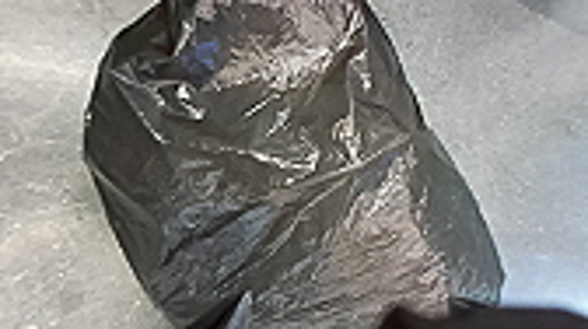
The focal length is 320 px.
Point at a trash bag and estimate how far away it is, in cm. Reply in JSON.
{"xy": [271, 190], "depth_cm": 19.4}
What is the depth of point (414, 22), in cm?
54.8
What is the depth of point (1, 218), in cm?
27.5
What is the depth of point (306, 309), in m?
0.210
